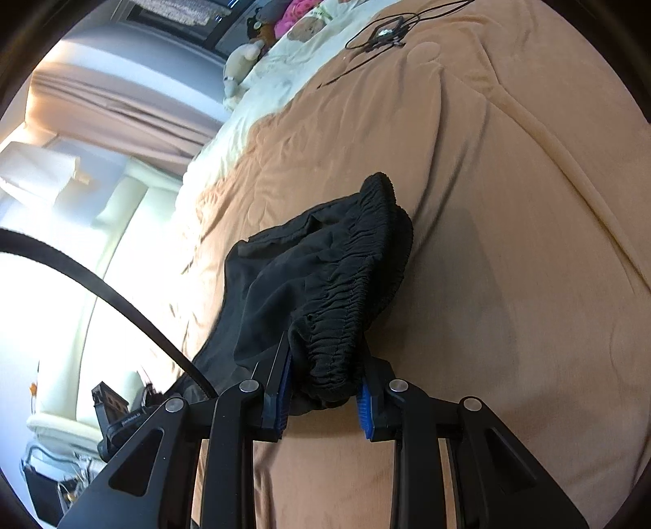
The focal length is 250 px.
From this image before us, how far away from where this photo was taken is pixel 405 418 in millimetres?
59

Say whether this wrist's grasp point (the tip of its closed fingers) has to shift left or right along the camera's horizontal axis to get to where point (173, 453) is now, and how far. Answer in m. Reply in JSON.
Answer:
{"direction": "left", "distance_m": 0.037}

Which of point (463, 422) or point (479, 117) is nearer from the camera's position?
point (463, 422)

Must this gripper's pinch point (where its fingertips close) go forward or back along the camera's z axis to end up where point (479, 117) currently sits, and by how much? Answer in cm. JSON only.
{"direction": "forward", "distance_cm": 3.5}

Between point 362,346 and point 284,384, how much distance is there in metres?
0.04

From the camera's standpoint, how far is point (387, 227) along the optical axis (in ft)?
0.38

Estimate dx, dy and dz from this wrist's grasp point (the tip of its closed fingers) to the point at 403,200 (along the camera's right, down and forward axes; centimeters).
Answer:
(6.7, -9.9, 7.5)

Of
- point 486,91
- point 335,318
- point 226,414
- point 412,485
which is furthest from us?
point 486,91

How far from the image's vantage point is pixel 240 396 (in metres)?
0.07

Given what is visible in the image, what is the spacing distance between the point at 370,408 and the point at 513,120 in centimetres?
23.0

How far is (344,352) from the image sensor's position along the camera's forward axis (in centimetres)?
9.3

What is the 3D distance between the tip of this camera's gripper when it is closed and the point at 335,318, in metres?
0.03

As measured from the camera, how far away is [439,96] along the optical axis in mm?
203

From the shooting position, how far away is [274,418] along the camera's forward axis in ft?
0.21

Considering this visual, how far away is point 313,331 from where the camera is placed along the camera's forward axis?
4.12 inches

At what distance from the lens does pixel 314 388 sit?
0.309 feet

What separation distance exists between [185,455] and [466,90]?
1.050 feet

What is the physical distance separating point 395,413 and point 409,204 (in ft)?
0.56

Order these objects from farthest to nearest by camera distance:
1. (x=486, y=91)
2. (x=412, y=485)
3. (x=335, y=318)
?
1. (x=486, y=91)
2. (x=335, y=318)
3. (x=412, y=485)

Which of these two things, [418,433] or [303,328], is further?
[303,328]

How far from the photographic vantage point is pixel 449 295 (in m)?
0.15

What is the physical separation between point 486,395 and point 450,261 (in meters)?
0.09

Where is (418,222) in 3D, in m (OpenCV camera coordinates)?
(0.074, -0.040, 0.187)

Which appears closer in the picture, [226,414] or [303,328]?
[226,414]

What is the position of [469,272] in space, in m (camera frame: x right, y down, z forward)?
(0.094, -0.002, 0.147)

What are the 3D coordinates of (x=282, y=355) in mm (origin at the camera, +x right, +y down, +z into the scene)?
(-14, 30, 94)

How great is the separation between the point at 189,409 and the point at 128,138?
1459 millimetres
